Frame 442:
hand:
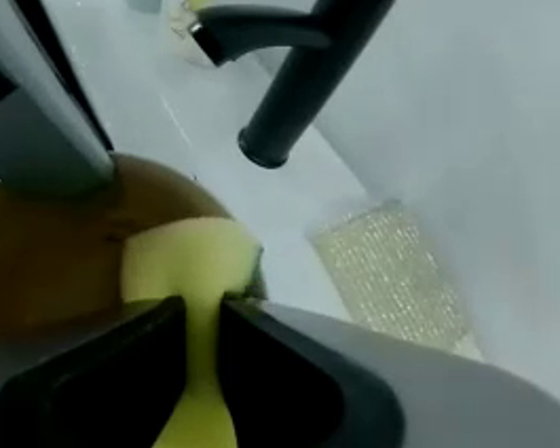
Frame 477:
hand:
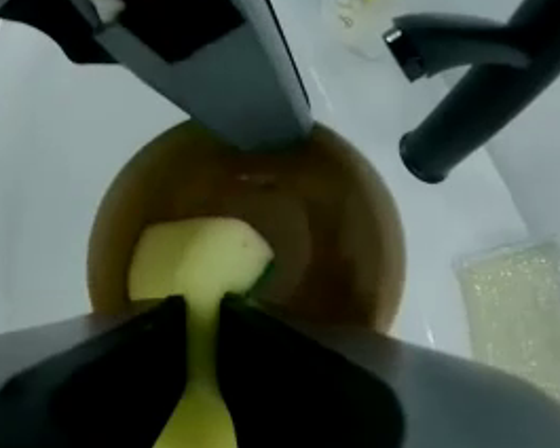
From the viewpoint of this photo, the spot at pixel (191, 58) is 5.8 centimetres away.
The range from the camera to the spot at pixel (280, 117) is 9.0 centimetres.
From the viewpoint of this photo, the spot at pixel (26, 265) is 15.8 centimetres away.
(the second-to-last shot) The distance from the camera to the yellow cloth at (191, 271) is 11.8 centimetres.
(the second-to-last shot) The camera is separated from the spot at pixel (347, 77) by 27.6 centimetres.
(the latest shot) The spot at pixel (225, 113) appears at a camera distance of 8.1 centimetres.
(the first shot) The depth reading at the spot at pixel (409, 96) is 24.6 centimetres.
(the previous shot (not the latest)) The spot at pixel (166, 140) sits 23.3 centimetres from the camera.
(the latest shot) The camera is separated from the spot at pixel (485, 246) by 22.8 centimetres.
